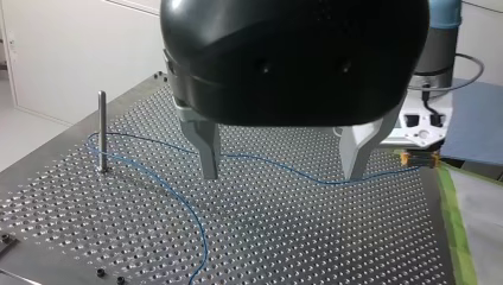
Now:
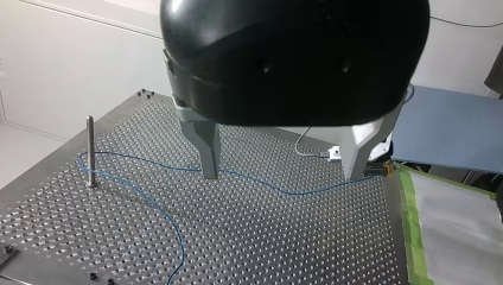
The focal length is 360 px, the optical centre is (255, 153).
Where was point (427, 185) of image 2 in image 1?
[468, 184]
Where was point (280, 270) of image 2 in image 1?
[312, 273]
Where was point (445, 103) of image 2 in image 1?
[483, 96]
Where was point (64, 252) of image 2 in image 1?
[69, 244]
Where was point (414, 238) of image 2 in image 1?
[459, 241]
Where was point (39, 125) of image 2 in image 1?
[51, 110]
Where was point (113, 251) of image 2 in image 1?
[124, 244]
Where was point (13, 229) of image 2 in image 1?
[13, 216]
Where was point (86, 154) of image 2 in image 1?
[96, 136]
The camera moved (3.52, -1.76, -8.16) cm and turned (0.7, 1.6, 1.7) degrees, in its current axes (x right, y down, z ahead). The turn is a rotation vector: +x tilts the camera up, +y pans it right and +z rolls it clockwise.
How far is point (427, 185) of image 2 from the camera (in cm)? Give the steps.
In image 1: (468, 184)
Lens distortion: small
With the camera's turn undone = (468, 184) rotated by (-0.7, -1.6, -1.7) degrees = (456, 182)
Shift in x = 456 - 427 = 29 px
Pixels from centre = 456 - 255 = 201 px
Depth = (focal length · move right - pixels from centre · move ahead) / shift = (360 · 3.52 - 201 · (-8.16)) / 29 = (1267.2 - (-1640.16)) / 29 = 2907.36 / 29 = 100.3 cm
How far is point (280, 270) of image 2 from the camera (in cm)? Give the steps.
In image 1: (312, 273)
Lens distortion: small
With the camera's turn undone = (312, 273) rotated by (-0.7, -1.6, -1.7) degrees = (306, 276)
Shift in x = 306 - 280 = 26 px
Pixels from centre = 306 - 255 = 51 px
Depth = (focal length · move right - pixels from centre · move ahead) / shift = (360 · 3.52 - 51 · (-8.16)) / 26 = (1267.2 - (-416.16)) / 26 = 1683.36 / 26 = 64.7 cm
